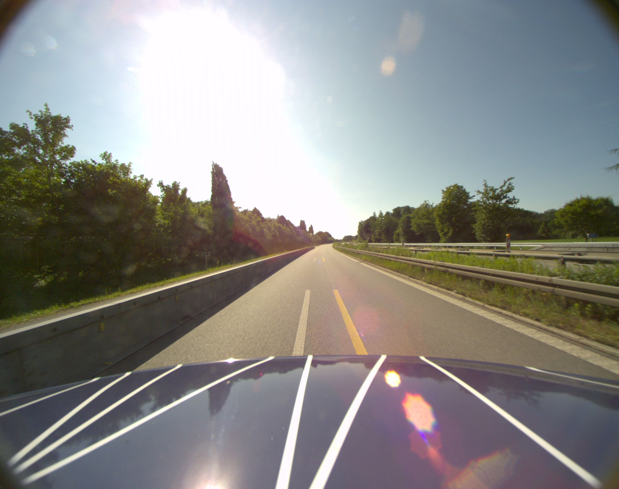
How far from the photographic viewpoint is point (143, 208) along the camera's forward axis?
47.1 ft

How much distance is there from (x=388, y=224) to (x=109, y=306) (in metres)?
68.1

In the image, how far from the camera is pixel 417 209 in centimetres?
4363

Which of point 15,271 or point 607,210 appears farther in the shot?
point 607,210

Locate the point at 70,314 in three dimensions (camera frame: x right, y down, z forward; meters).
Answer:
(-6.56, 1.85, 5.93)

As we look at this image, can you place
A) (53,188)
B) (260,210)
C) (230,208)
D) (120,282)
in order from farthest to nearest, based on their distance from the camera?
(260,210) → (230,208) → (120,282) → (53,188)

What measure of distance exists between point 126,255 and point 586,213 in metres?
34.9

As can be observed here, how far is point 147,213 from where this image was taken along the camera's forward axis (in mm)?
14228

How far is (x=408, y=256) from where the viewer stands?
457 inches

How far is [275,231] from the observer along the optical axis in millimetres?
60890

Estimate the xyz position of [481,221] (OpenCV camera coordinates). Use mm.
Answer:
(20357, -3045, 25865)

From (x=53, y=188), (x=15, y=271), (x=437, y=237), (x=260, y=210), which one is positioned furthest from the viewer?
(x=260, y=210)

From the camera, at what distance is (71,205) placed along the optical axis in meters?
11.9

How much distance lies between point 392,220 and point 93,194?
225 feet

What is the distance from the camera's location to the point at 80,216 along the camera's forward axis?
11723 mm

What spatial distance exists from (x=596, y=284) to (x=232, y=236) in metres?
30.2

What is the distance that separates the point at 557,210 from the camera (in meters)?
18.4

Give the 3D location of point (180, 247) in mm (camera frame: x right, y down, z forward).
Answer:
(-12108, 91, 20269)

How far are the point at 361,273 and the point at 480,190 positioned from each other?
73.7 feet

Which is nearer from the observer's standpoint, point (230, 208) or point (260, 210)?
point (230, 208)

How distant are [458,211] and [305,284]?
3101 centimetres

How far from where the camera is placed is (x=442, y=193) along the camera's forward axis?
106ft

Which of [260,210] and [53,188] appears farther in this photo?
[260,210]
